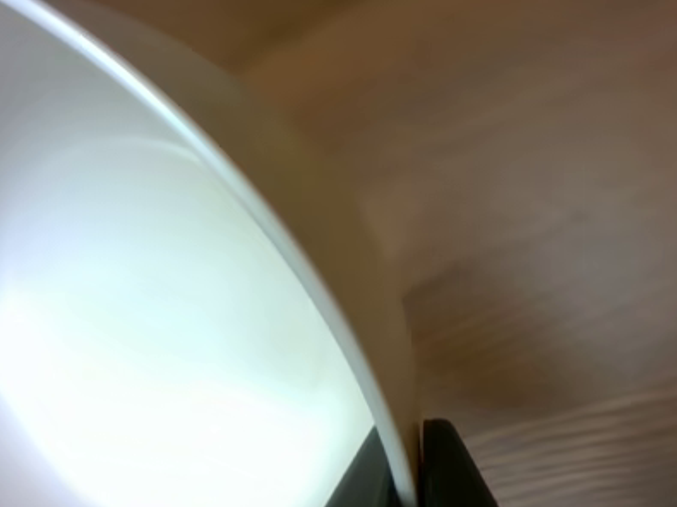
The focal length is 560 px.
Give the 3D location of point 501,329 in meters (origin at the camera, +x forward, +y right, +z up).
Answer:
(0.367, 0.111, -0.052)

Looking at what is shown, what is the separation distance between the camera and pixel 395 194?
413mm

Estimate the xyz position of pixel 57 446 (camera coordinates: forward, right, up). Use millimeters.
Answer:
(183, -86, -60)

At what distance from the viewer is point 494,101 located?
0.388m

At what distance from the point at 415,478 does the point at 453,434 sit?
12mm

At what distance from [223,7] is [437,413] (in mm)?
363

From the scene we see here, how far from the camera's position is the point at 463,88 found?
1.312ft

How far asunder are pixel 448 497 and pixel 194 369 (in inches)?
4.74

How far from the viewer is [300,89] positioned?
1.512ft

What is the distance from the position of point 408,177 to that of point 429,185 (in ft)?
0.058

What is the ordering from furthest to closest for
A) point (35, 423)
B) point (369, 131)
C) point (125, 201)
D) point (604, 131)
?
point (369, 131) > point (604, 131) > point (35, 423) > point (125, 201)

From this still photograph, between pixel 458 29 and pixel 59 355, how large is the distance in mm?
349

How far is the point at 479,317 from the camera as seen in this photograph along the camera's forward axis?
37.5 centimetres

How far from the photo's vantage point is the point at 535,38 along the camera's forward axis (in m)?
0.380

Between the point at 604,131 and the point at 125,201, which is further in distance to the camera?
the point at 604,131

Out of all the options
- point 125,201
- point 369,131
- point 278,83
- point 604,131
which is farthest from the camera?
point 278,83

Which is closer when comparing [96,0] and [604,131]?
[604,131]

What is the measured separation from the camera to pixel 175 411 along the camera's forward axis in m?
0.174

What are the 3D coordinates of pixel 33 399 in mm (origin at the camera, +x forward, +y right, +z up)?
(184, -93, -45)

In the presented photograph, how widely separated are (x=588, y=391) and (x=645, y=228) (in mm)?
111

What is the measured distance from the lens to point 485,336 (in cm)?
37.2

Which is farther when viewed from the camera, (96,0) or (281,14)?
(281,14)

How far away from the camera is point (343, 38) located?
1.472ft
